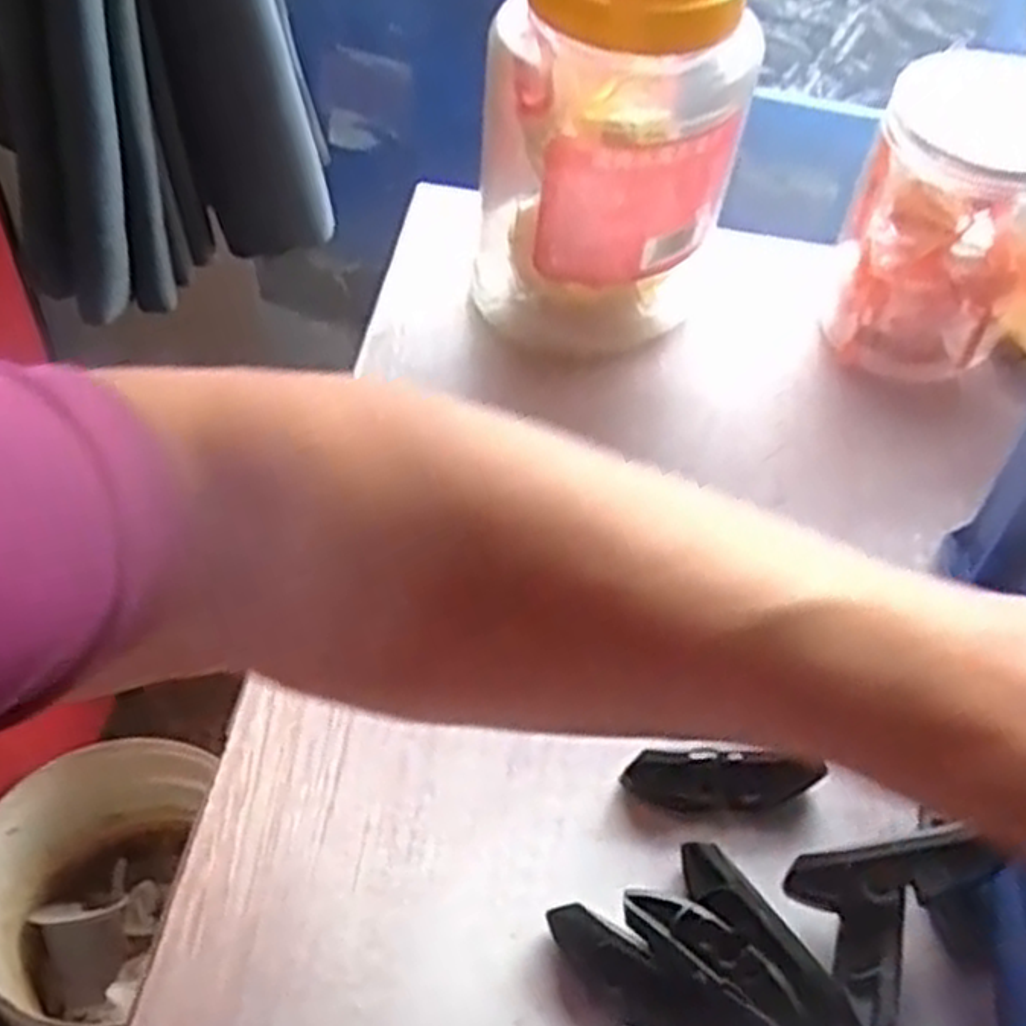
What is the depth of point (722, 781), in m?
0.383
